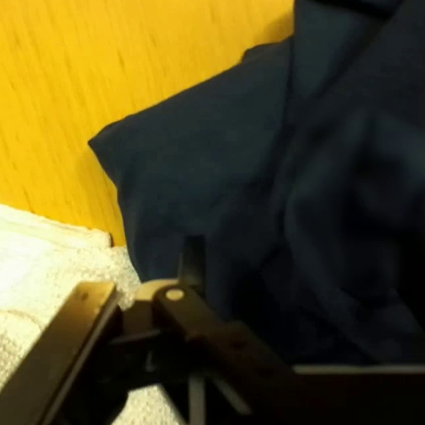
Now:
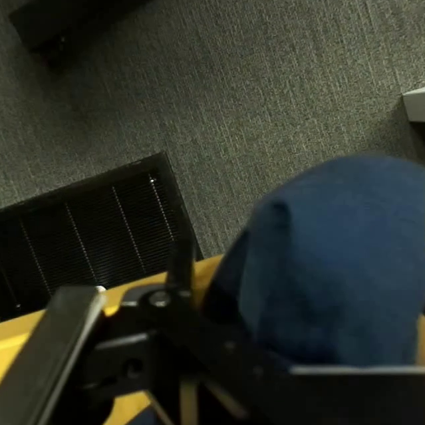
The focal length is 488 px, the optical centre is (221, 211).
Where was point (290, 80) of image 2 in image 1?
out of view
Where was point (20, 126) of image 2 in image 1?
out of view
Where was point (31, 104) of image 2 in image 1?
out of view
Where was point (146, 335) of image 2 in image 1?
on the gripper
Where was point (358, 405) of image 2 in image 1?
on the gripper
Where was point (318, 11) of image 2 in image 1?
out of view
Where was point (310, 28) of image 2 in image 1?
out of view
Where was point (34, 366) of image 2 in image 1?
on the gripper
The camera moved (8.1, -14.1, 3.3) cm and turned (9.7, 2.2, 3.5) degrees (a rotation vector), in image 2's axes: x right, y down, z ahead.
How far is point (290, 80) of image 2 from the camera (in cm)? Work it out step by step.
In image 1: out of view, so can't triangulate
Depth ≈ 90.5 cm
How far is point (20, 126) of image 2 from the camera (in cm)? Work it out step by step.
In image 1: out of view, so can't triangulate
Depth ≈ 95.6 cm
